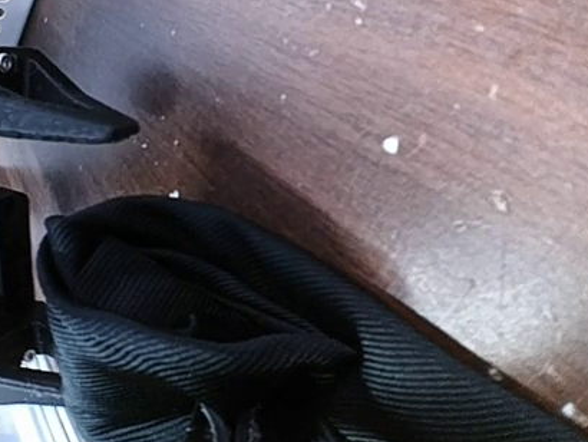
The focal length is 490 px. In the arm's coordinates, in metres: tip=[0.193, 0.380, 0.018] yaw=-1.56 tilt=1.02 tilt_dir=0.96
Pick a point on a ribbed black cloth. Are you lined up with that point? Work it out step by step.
Ribbed black cloth: at (234, 297)
Spot straight below the gripper: (234, 415)
Gap right in the picture: about 0.002 m
Gap up in the picture: about 0.026 m
Picture right, in the arm's axes = (cos(yaw), sin(yaw)) = (cos(-1.56), sin(-1.56)) = (0.011, -1.000)
Picture up, in the arm's axes = (-sin(yaw), cos(yaw)) = (1.000, 0.011)
Move = gap right * picture right + gap up * picture up = 0.002 * (0.011, -1.000) + 0.026 * (1.000, 0.011) = (0.026, -0.002) m
Goal = tip + move = (0.193, 0.380) + (0.026, -0.002) = (0.219, 0.378) m
Length of the move = sqrt(0.026^2 + (-0.002)^2) = 0.026 m
Lined up (within 0.02 m)? 0.026 >= 0.02, so no
